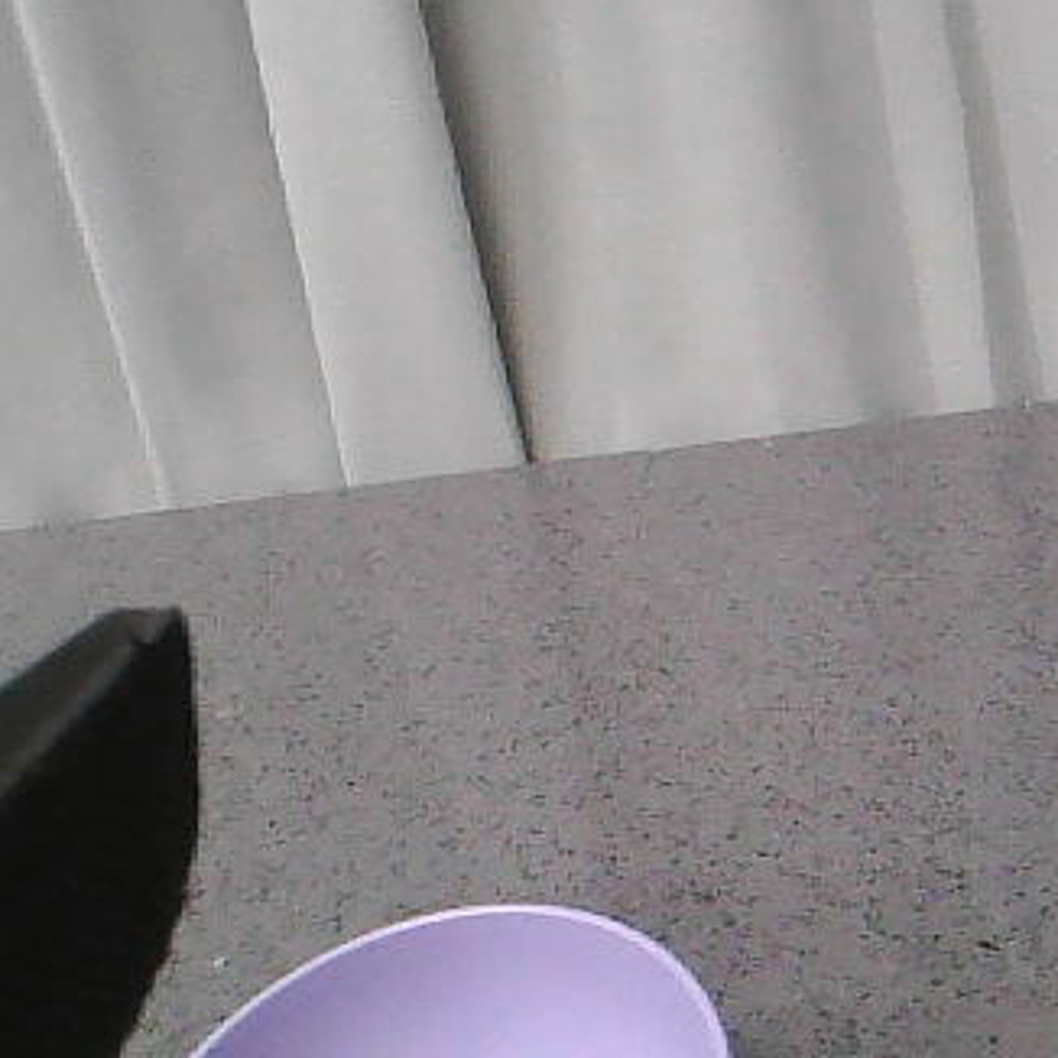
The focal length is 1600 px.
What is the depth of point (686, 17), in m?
0.741
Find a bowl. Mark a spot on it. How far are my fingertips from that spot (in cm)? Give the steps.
Where the fingertips would meet: at (700, 730), depth ≈ 12.0 cm
Bowl: at (446, 1046), depth ≈ 40.3 cm
Forward = object depth - fingertip depth = 40.3 - 12.0 = 28.3 cm
Right of the fingertips ≈ -6.3 cm
Down from the fingertips ≈ 14.9 cm
Total distance = sqrt(forward^2 + right^2 + down^2) = sqrt(28.3^2 + (-6.3)^2 + 14.9^2) = 32.6 cm
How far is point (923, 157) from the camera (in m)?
0.760
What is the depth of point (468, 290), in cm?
76.9
